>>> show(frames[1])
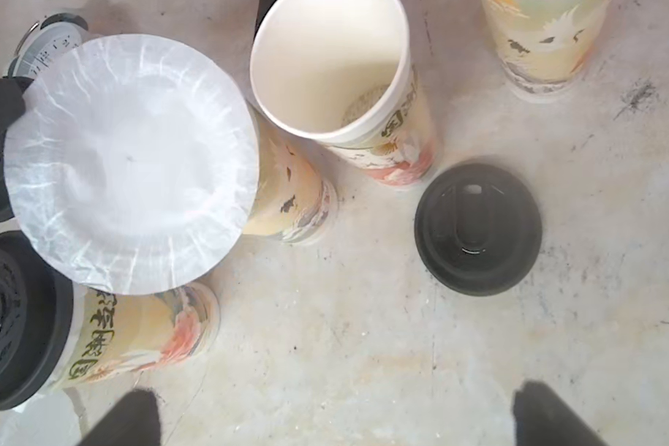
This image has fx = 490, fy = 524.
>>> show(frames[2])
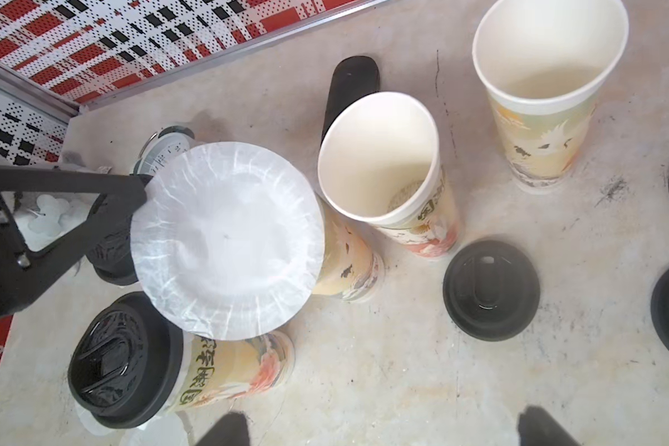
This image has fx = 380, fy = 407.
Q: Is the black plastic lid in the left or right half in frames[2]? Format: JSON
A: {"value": "right"}
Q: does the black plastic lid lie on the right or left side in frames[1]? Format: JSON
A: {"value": "right"}
